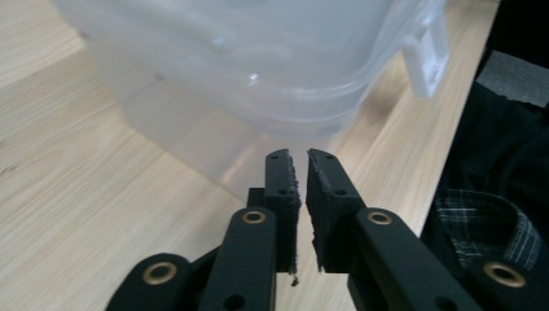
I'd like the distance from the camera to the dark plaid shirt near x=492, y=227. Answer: 24.0 centimetres
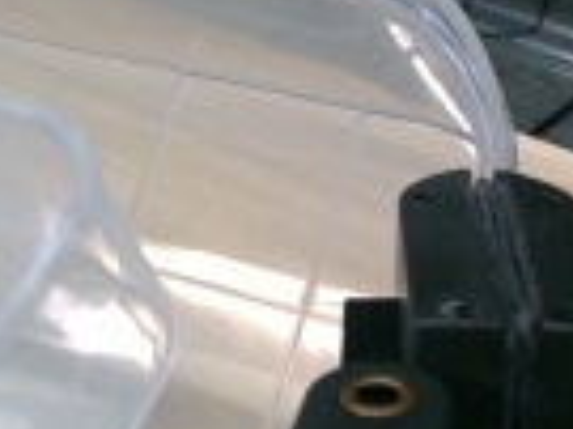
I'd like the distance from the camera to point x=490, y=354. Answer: 7.5 centimetres
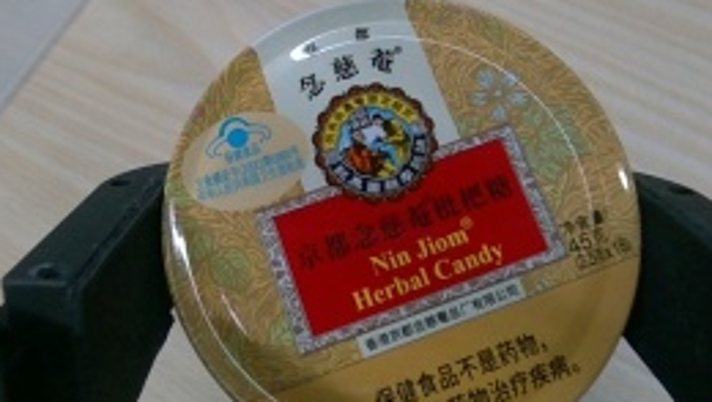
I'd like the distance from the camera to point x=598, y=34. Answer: 19.3 centimetres
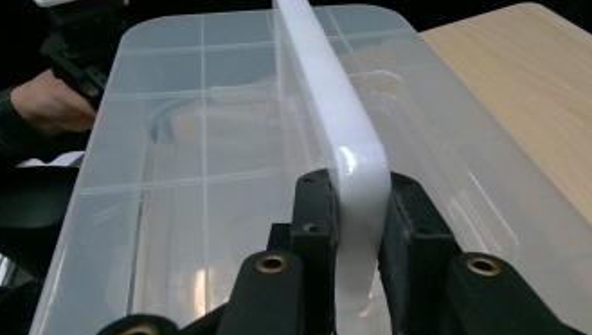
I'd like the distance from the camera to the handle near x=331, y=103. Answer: 11.1 centimetres
